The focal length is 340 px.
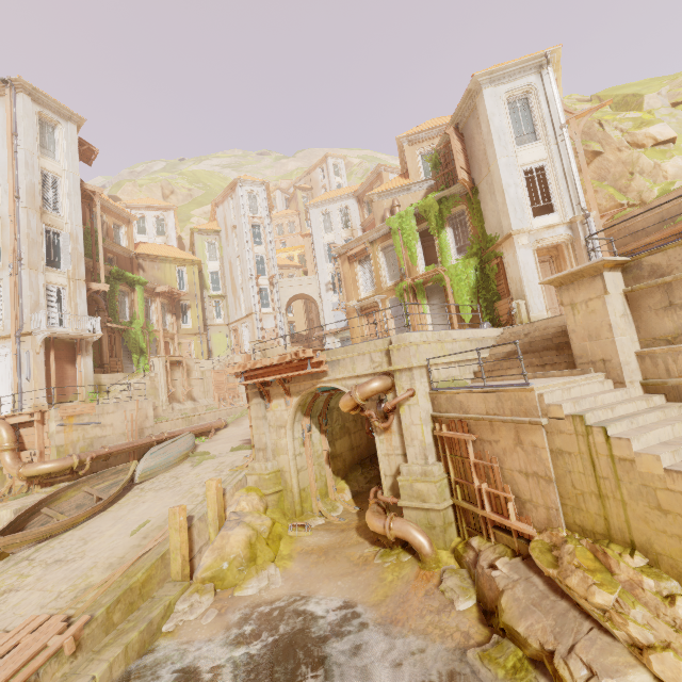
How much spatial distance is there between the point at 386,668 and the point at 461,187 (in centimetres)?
2130

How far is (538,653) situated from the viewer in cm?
589

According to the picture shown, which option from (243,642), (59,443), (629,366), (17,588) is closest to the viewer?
(629,366)

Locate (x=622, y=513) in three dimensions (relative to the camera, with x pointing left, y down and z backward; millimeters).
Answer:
(-4804, 2933, -5812)

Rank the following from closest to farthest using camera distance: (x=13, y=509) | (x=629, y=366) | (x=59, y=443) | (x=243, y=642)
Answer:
(x=629, y=366), (x=243, y=642), (x=13, y=509), (x=59, y=443)

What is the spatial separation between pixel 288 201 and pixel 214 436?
189 ft

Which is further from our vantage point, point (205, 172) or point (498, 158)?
point (205, 172)

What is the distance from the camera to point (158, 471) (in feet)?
52.9

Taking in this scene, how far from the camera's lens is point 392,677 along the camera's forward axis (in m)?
6.66

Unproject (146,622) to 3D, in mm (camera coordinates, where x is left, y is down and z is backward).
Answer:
(4661, 6755, -8172)

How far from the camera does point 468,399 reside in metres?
9.00

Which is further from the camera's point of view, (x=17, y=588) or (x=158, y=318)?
(x=158, y=318)

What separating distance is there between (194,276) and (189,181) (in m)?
44.9

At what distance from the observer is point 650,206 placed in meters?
15.3

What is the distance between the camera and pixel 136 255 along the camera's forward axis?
3441 centimetres

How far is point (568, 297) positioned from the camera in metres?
8.55

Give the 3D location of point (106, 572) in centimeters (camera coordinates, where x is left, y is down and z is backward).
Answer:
(652, 643, -946)

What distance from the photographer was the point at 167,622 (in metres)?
8.69

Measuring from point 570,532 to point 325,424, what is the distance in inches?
393

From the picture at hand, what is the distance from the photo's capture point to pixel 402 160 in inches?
1160

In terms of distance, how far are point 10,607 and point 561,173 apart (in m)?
25.2

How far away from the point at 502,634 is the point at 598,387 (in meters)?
5.42

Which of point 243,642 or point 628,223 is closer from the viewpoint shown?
point 243,642
